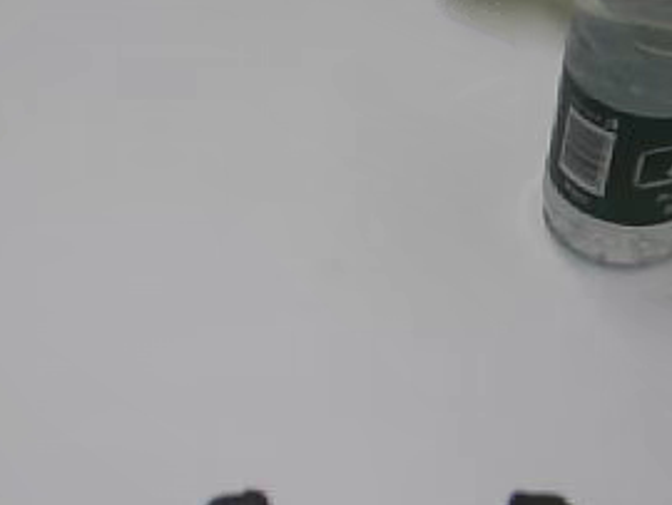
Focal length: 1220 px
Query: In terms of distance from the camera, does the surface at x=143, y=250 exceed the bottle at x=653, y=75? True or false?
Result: true
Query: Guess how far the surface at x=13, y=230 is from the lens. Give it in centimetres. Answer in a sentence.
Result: Its depth is about 47.2 centimeters.
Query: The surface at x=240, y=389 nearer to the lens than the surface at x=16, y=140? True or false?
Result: true
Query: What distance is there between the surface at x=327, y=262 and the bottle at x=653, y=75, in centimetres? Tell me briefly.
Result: Estimated: 13.9 centimeters.
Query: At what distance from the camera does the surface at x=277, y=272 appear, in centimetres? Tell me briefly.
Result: 45.5 centimeters or so.
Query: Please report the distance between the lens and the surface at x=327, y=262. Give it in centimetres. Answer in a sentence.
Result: That's 45.8 centimeters.
